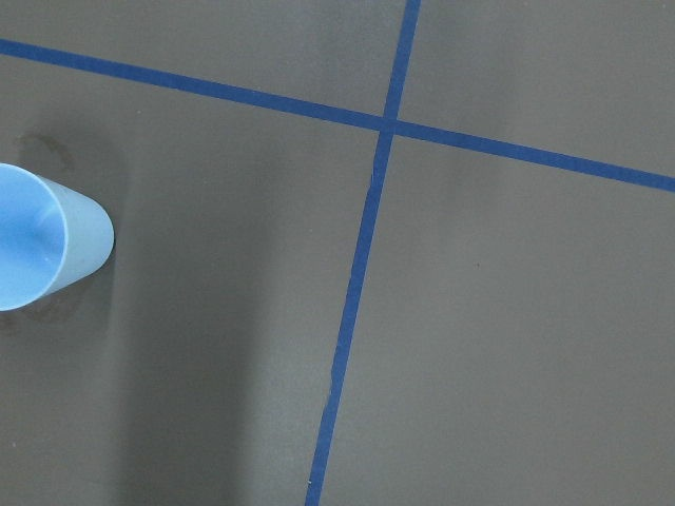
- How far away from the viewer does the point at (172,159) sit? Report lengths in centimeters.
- Around 33.5 cm.
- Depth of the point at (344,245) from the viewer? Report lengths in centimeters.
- Maybe 34.1 cm.
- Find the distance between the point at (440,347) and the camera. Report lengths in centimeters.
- Around 34.7 cm.
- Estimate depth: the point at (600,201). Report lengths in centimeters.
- 34.7 cm from the camera.
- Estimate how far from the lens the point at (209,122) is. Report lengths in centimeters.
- 33.4 cm or so.
